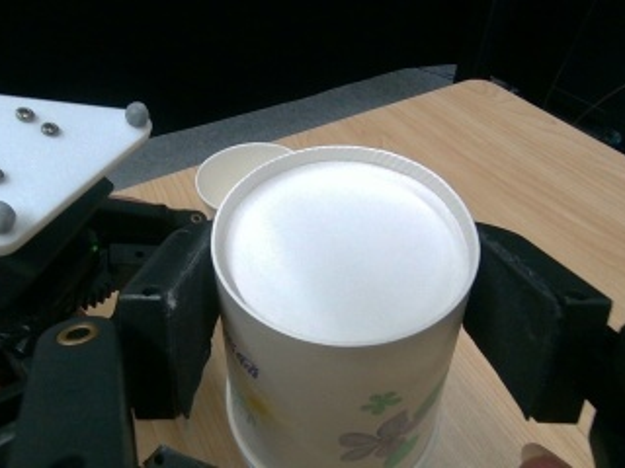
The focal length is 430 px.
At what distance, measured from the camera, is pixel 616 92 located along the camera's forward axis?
49.52 inches

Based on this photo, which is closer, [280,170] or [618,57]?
[280,170]

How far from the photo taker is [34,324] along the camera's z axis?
128 millimetres

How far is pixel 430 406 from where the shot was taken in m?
0.094

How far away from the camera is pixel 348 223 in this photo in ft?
0.297

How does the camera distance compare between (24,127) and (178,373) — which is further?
(24,127)

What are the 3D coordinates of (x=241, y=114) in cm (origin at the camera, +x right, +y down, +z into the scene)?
(-21.0, -35.4, 124.4)

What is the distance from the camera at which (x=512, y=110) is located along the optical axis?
0.472 metres

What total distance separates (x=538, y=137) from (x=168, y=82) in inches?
35.96

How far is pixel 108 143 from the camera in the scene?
0.119 m

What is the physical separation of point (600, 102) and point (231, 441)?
1372mm

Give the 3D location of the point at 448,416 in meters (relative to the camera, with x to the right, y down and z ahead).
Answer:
(0.077, 0.103, 0.242)

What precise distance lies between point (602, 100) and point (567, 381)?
142.5cm

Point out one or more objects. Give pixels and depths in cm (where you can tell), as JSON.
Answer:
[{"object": "single cup", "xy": [241, 170]}, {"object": "top cup", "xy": [344, 244], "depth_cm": 8.7}]

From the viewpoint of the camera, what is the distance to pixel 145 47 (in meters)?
0.981

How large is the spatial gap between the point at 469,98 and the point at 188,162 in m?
0.847

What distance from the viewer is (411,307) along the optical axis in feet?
0.256

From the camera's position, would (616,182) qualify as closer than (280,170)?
No
